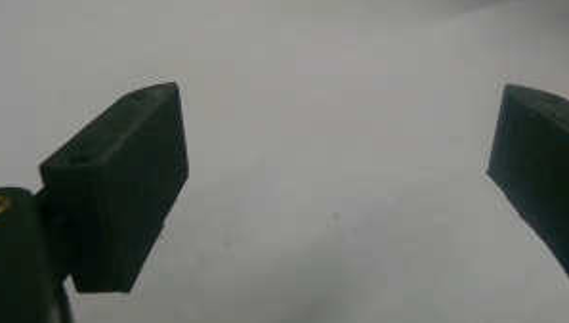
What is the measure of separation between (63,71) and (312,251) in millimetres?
152

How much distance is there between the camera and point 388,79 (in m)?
0.210

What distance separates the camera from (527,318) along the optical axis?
0.131 meters

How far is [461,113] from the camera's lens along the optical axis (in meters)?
0.194

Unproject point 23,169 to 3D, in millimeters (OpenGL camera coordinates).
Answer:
(-100, -3, -167)

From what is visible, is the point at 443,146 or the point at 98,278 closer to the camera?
the point at 98,278

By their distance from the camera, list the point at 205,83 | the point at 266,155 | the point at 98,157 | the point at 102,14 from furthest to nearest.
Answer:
the point at 102,14 → the point at 205,83 → the point at 266,155 → the point at 98,157

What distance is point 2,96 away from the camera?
0.194 m

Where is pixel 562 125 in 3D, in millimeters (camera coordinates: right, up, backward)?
(55, 7, -77)

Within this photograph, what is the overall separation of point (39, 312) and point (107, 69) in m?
0.179

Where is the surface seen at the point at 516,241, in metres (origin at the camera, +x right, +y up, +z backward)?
(0.086, -0.030, -0.149)

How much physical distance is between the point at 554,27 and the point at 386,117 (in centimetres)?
15.6

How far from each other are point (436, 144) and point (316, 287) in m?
0.087

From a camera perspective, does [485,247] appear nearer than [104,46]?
Yes

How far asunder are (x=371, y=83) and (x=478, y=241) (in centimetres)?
9.5

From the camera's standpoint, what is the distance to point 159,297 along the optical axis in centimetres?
13.5

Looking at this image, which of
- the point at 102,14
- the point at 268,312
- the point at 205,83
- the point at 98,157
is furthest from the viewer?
the point at 102,14

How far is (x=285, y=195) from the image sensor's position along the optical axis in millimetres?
161

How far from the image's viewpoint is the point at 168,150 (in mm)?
99

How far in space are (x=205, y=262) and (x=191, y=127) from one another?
0.216 feet

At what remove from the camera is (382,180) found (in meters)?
0.166

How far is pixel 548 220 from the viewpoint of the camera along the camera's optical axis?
82 millimetres

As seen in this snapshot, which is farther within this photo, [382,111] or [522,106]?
[382,111]
